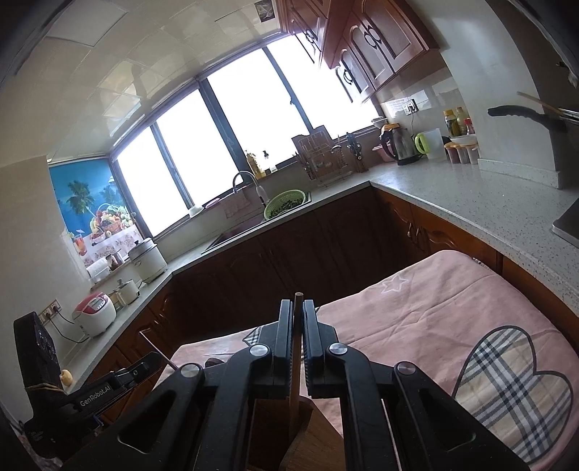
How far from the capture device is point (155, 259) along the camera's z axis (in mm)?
1446

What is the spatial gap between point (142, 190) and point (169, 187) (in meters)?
0.351

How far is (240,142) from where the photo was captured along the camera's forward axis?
5.760ft

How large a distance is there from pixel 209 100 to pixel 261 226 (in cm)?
138.3

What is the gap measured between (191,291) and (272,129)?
4.787 feet

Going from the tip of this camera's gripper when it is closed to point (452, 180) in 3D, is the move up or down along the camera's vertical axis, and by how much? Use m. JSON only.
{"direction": "up", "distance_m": 0.265}

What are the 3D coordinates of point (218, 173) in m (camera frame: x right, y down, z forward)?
(-0.681, -0.677, 1.853)

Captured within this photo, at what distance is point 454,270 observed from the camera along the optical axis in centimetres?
31.7

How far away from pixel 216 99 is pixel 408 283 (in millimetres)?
2075

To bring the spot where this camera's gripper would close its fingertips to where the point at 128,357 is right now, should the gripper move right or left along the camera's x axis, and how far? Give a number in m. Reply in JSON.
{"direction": "left", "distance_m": 0.837}

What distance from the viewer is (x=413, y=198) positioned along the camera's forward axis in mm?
619

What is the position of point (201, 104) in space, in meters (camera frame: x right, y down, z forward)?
(-0.859, -1.328, 1.608)

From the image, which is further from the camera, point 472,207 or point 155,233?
point 155,233

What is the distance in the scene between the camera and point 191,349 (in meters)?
0.513

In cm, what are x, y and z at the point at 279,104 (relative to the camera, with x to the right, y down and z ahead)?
(-12.8, -125.3, 164.5)

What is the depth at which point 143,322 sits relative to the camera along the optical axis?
995 mm

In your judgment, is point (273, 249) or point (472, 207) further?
point (273, 249)

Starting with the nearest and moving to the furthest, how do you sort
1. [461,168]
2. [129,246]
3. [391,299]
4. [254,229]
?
[391,299] < [461,168] < [254,229] < [129,246]

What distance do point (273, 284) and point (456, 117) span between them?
4.685 feet

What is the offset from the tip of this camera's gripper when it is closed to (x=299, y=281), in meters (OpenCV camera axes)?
(0.032, 0.172, 1.277)

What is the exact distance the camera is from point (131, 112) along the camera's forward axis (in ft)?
4.452

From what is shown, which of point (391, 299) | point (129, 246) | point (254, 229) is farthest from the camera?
point (129, 246)

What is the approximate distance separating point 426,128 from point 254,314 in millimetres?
1745

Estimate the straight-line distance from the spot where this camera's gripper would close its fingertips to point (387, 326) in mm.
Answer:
241

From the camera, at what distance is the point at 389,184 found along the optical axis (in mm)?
873

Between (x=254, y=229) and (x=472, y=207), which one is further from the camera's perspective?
(x=254, y=229)

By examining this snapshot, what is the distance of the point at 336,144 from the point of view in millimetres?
1504
